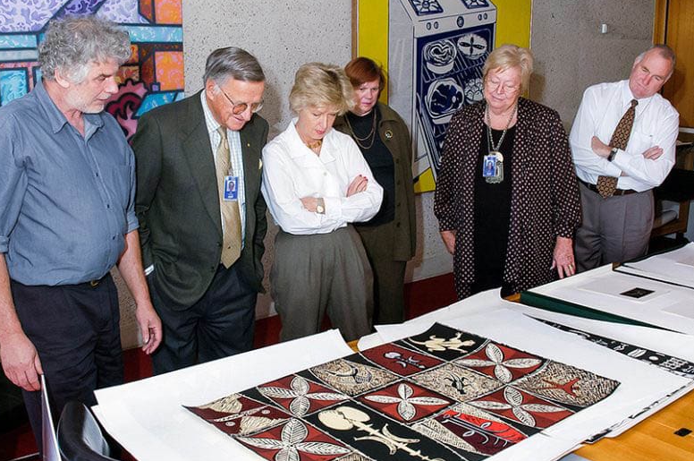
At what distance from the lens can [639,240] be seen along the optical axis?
3.36 metres

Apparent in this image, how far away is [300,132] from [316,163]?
0.12m

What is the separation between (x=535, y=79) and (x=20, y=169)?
463 centimetres

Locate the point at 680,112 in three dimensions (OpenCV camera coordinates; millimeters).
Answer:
(2932, -1039, 6641)

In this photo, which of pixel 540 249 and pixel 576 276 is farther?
pixel 540 249

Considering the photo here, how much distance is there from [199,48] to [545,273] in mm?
2089

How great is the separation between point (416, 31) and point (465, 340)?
11.1 feet

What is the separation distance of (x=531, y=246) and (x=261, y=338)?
1.76m

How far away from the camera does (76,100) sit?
1995 mm

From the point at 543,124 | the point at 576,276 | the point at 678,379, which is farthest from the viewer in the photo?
the point at 543,124

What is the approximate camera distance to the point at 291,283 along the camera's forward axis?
263 cm

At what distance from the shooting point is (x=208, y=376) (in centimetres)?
159

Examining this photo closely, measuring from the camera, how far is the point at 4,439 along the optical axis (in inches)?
118

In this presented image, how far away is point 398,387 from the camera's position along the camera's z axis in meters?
1.54

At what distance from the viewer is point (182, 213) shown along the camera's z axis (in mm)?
2450

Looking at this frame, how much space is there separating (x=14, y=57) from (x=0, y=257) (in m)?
1.66

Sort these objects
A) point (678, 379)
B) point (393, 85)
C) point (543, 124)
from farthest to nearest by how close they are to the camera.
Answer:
point (393, 85)
point (543, 124)
point (678, 379)

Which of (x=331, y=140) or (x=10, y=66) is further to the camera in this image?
(x=10, y=66)

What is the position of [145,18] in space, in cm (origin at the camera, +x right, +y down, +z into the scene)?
(-97, -102, 363)

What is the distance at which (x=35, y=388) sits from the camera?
6.48 ft

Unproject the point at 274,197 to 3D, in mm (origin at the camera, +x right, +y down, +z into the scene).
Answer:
(-249, -113, 2580)

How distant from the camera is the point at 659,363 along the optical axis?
1.70 metres
